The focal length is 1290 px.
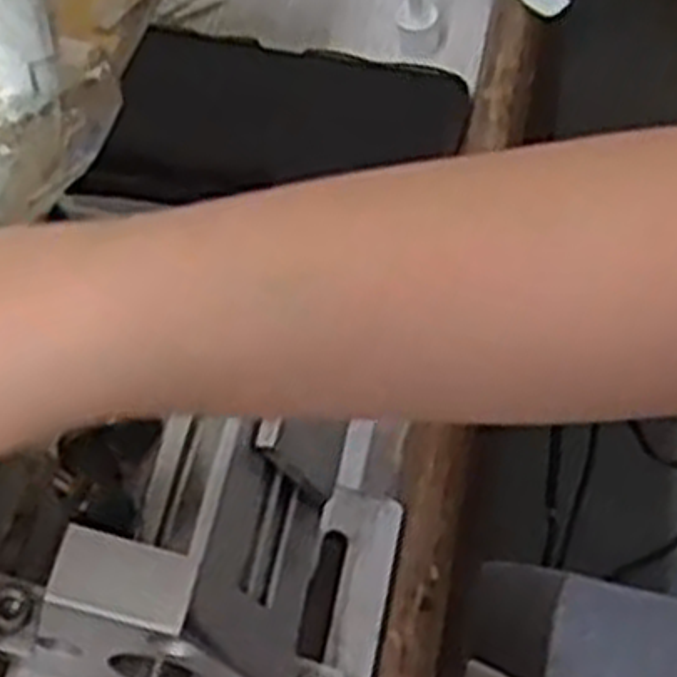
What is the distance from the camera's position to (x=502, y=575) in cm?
68.3

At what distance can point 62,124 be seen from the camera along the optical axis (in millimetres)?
372

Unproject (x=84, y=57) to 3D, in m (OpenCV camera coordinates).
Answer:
(-0.079, -0.087, 0.395)

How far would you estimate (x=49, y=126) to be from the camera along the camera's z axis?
37.0 cm

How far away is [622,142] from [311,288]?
9.1cm

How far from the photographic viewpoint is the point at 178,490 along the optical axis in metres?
0.362

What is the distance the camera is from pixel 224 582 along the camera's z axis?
0.358m

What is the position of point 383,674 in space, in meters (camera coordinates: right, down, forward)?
(0.014, 0.105, 0.420)

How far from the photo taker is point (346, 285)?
26.4cm

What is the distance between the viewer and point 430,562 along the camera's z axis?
1.450 feet

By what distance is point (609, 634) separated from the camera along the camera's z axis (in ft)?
2.078

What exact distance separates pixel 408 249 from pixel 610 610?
431 millimetres

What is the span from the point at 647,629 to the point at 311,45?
321 mm

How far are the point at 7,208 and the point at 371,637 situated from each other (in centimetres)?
17.9

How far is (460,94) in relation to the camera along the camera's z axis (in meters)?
0.569

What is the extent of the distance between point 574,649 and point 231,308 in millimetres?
423

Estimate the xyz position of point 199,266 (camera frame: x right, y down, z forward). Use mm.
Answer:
(-28, -15, 259)
